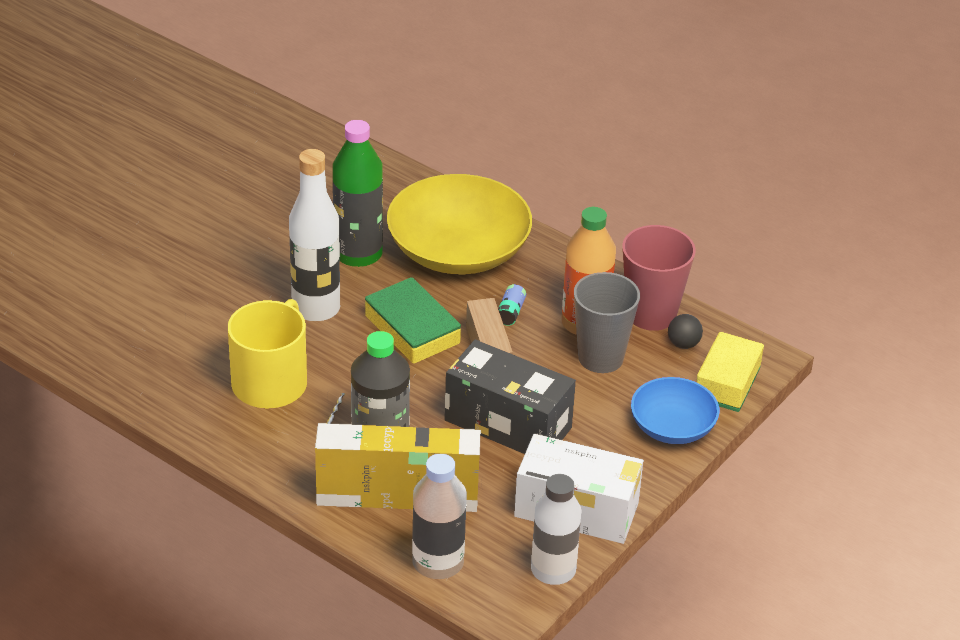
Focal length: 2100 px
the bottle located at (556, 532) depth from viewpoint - 2.23 m.
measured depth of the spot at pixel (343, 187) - 2.60 m.
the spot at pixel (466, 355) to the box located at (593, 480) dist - 0.24 m.
